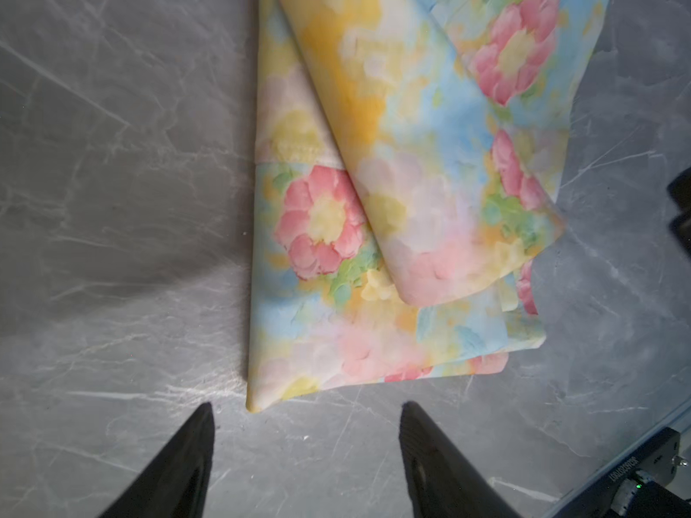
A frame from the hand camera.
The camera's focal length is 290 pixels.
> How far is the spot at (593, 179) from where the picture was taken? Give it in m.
0.256 m
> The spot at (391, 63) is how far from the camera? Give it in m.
0.105 m
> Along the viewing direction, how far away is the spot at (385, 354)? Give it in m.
0.164 m
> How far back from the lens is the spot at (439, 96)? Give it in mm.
122 mm
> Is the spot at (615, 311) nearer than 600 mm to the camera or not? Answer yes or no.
yes
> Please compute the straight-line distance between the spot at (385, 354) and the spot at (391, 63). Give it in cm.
12.8 cm
